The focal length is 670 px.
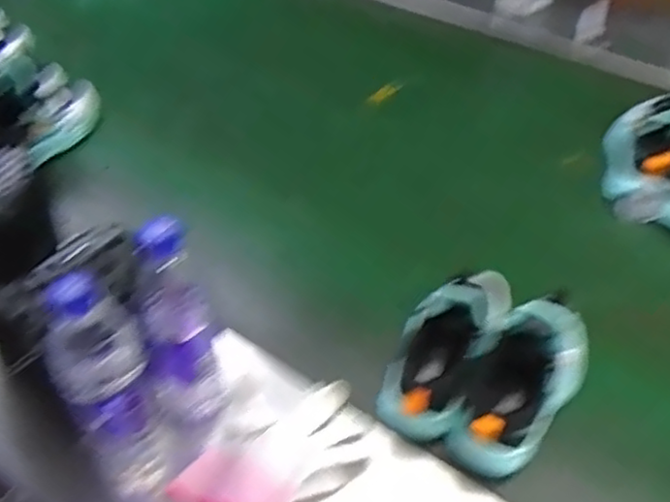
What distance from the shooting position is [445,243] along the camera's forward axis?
94.5 cm

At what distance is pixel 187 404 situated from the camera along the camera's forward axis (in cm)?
63.1

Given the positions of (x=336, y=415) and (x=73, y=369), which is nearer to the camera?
(x=73, y=369)

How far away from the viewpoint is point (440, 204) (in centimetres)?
92.8

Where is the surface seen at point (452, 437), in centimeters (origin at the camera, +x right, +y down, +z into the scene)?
(11.3, 18.0, 65.3)

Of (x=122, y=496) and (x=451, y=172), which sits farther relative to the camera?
(x=451, y=172)

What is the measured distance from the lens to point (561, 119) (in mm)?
989

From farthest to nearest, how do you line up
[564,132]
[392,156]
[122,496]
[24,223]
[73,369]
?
[564,132]
[392,156]
[24,223]
[122,496]
[73,369]

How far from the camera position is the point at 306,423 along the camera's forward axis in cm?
62.3

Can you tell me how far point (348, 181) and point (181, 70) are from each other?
18.93 inches

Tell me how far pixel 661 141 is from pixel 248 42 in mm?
707

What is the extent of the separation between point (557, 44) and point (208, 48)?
0.607m

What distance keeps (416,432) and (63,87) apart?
0.709 m

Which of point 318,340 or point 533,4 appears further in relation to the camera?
point 533,4

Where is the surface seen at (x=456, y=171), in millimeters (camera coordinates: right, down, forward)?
(166, -110, 928)

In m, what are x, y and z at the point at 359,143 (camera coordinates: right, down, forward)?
(0.031, -0.136, 0.854)

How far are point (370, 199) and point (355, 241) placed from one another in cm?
6.0

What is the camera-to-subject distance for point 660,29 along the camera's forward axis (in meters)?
1.252

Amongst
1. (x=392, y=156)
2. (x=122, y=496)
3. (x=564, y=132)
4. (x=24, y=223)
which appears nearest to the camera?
(x=122, y=496)

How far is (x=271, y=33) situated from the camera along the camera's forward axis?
1233 mm

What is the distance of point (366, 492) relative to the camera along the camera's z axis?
0.591m

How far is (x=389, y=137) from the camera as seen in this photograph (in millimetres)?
887

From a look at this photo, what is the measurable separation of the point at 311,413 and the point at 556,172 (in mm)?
536
